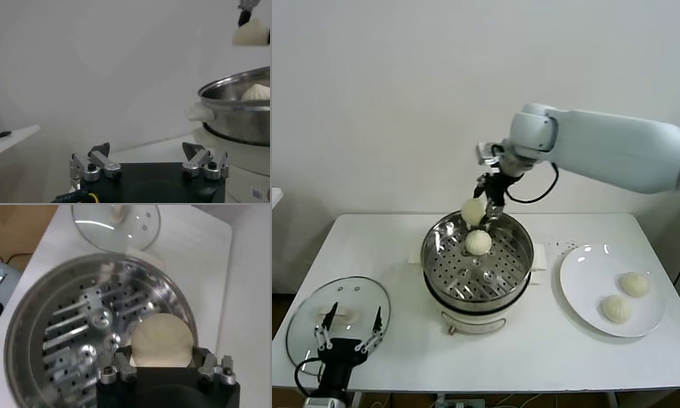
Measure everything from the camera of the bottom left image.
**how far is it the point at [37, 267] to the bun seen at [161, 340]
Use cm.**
44 cm.

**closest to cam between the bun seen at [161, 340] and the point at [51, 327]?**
The bun seen at [161, 340].

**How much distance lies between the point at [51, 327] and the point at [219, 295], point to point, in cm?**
52 cm.

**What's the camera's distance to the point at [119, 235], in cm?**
58 cm.

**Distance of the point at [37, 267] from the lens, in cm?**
52 cm.

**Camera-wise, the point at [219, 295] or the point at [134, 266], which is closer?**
The point at [134, 266].

